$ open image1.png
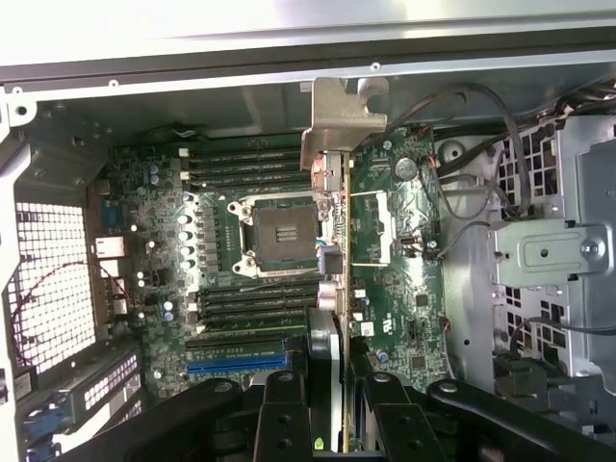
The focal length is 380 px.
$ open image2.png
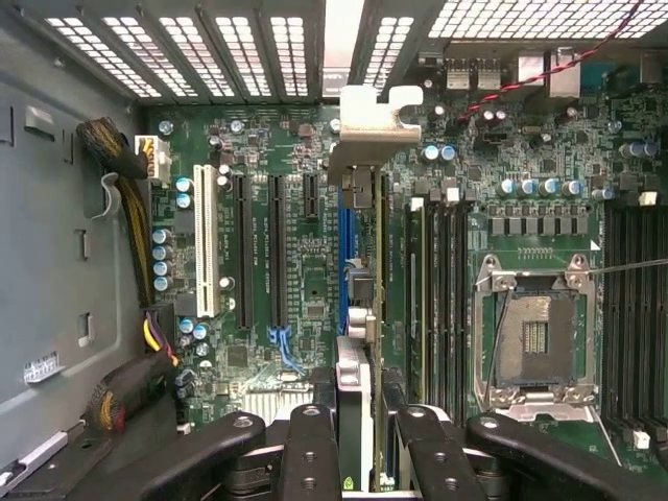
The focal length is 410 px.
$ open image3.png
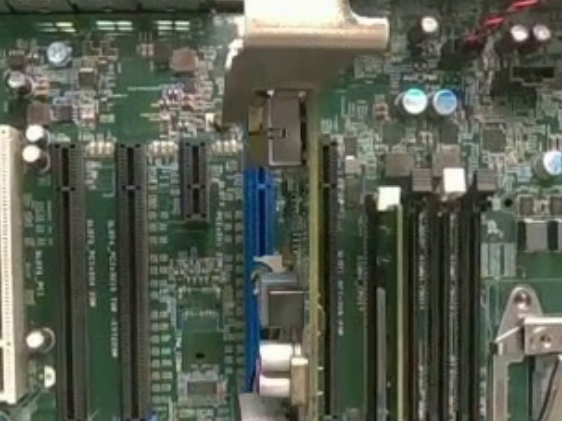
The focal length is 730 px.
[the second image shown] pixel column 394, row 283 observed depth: 9.7 inches.
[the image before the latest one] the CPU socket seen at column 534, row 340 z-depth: 9.9 inches.
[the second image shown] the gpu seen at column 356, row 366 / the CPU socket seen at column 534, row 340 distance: 6.3 inches.
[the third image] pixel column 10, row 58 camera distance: 9.1 inches.
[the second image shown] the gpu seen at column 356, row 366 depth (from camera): 5.6 inches.
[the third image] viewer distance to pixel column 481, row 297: 9.7 inches.
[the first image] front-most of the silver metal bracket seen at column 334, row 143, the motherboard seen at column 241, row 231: The silver metal bracket.
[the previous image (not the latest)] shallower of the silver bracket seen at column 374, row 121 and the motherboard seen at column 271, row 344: The silver bracket.
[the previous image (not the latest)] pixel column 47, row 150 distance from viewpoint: 6.4 inches.
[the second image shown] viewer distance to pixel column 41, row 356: 6.2 inches.
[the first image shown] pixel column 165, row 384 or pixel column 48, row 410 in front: Pixel column 48, row 410.
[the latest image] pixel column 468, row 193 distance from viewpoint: 9.2 inches.
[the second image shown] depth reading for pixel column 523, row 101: 9.5 inches.
